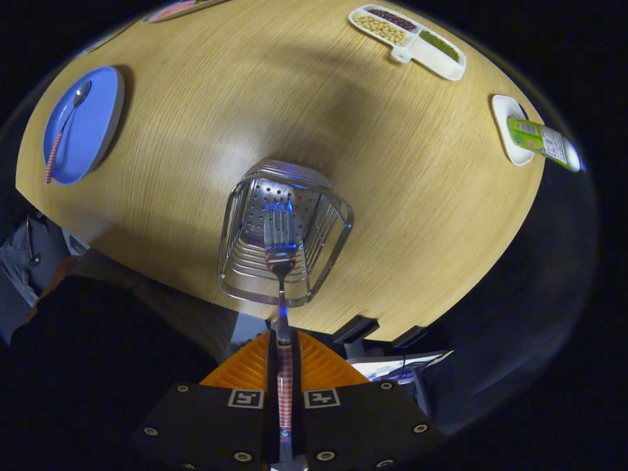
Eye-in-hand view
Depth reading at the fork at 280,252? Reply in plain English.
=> The depth at the fork at 280,252 is 16.2 cm.
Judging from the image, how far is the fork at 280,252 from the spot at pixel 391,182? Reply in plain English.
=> Taking depth into account, the fork at 280,252 and the spot at pixel 391,182 are 14.6 cm apart.
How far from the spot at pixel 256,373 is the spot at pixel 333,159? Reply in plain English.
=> The spot at pixel 256,373 lies at a distance from the spot at pixel 333,159 of about 20.4 cm.
